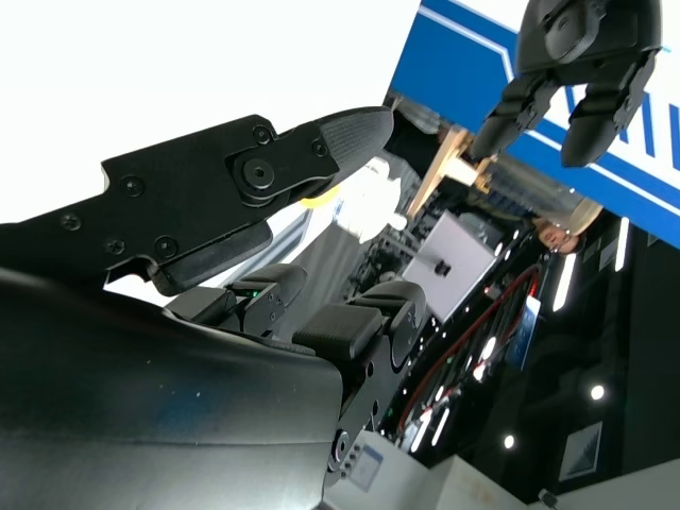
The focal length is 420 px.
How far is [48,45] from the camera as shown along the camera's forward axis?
0.180m

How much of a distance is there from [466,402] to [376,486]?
3.977ft

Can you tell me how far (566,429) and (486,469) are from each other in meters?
0.838

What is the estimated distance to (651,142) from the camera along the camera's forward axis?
2.987 ft

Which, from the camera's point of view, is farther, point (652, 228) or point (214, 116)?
point (652, 228)

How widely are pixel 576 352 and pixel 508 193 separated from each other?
107.79 inches

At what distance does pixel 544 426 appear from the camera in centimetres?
331.1

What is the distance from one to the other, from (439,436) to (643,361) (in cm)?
200.7

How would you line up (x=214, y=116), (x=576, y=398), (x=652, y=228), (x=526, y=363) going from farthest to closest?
(x=526, y=363) → (x=576, y=398) → (x=652, y=228) → (x=214, y=116)

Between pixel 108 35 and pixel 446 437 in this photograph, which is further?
pixel 446 437

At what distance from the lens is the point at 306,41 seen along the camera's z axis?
36.2 centimetres

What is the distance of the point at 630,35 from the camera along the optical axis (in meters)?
0.253

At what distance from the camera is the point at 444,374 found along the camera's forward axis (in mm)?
4667

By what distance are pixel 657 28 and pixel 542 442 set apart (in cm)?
364.7

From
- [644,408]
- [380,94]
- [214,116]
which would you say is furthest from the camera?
[644,408]

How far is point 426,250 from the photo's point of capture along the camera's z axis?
1515 millimetres

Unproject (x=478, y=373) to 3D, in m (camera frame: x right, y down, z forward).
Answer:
(1.347, 1.146, 4.150)

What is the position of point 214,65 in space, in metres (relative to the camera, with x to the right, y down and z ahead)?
(-0.086, -0.129, 0.279)

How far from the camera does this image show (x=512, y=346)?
3.967 meters

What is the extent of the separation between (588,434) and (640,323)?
3.054 feet

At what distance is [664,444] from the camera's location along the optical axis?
244.9 cm

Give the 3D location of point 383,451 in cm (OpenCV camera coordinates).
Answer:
(38.3, 184.4, 398.7)
